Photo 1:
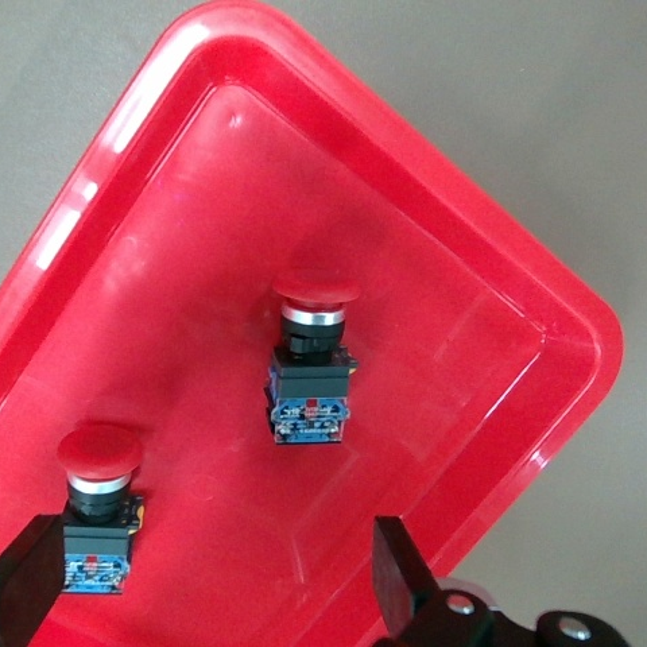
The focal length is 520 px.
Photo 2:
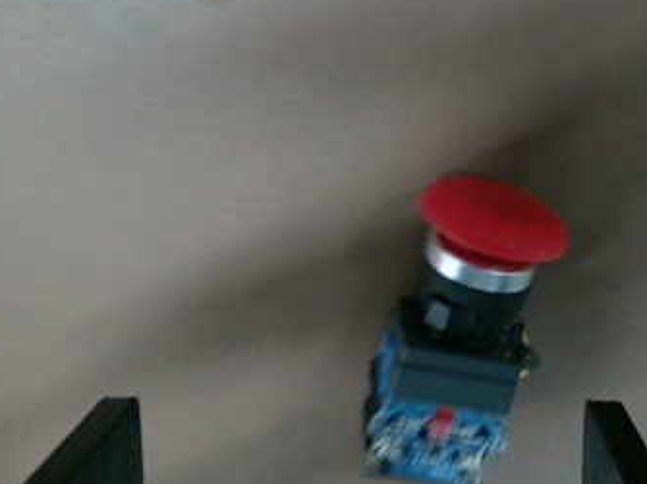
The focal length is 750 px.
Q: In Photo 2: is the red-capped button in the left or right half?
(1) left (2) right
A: 2
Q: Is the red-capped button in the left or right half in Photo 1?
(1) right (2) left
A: 2
